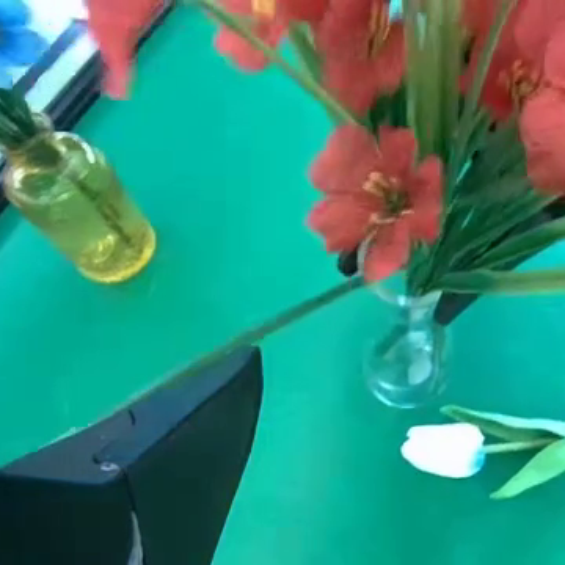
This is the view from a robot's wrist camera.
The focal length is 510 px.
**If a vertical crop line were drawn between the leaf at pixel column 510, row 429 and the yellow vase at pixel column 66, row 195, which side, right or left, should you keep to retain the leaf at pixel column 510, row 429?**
Right

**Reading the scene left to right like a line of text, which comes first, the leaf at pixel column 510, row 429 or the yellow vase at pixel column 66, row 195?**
The yellow vase

